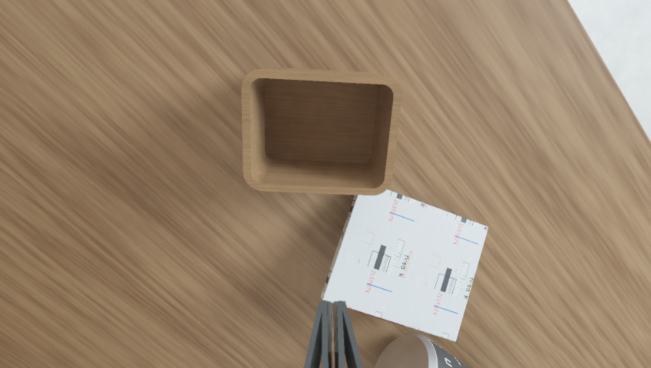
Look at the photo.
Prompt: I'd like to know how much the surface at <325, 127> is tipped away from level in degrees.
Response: 0 deg

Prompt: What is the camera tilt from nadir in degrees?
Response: 19 deg

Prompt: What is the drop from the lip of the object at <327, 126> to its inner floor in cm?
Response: 5.6 cm

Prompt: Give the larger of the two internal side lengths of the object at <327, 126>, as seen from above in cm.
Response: 7.7 cm

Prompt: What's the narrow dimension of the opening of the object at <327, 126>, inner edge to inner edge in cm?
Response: 5.9 cm

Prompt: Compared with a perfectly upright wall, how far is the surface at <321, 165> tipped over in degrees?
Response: 0 deg

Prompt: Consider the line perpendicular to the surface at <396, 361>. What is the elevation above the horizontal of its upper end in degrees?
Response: 0 deg

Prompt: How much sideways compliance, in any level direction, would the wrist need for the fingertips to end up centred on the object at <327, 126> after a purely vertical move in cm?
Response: 3.8 cm

